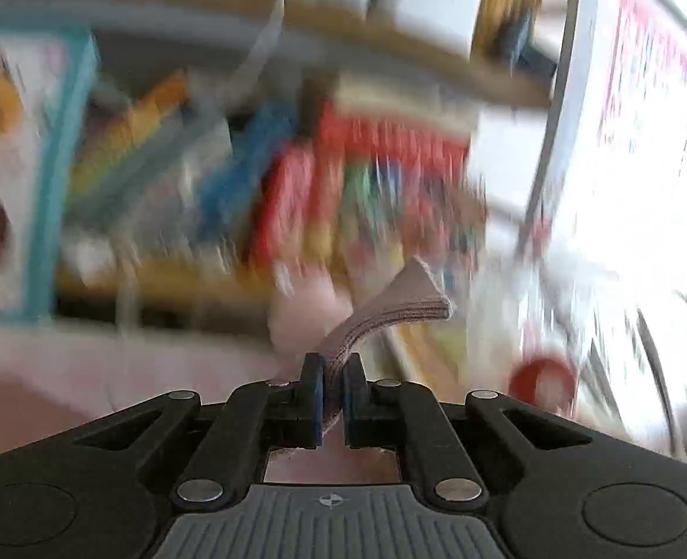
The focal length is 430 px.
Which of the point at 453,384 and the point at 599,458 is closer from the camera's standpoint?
the point at 599,458

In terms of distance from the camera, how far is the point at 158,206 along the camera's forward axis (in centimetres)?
42.9

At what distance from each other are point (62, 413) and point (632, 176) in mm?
1217

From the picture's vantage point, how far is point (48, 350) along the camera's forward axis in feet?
1.002

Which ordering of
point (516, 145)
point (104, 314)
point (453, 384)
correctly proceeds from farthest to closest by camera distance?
point (516, 145)
point (104, 314)
point (453, 384)

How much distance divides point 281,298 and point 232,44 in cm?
29.7

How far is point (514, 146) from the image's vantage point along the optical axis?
54.2 cm

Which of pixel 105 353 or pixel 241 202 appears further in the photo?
pixel 241 202

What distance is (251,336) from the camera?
435 mm

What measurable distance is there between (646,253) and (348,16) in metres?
1.116

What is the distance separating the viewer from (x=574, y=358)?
0.269m

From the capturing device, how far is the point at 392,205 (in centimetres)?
48.3

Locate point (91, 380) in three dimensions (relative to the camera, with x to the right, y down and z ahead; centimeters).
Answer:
(-19.3, 8.0, 29.3)

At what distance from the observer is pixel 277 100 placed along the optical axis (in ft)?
1.580

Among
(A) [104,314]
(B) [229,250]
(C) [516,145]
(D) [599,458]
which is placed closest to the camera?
(D) [599,458]

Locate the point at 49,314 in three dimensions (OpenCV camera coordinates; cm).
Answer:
(-27.2, 3.6, 34.1)

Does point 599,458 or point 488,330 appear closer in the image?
point 599,458

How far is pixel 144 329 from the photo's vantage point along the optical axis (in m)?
0.384

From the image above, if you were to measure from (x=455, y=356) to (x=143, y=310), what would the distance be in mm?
285

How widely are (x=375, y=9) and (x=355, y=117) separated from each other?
0.141 meters

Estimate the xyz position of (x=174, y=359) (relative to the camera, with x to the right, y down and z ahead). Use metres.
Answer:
(-0.145, 0.070, 0.356)

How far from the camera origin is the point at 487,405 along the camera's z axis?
84 millimetres

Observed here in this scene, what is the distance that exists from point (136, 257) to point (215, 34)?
25.5 cm
